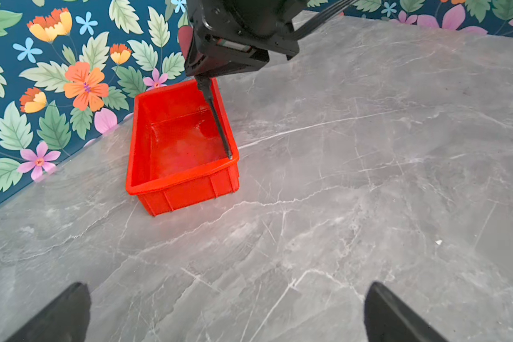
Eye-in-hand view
range to the bright-red shallow plastic bin at (170, 177) from gripper tips: 0.232 m
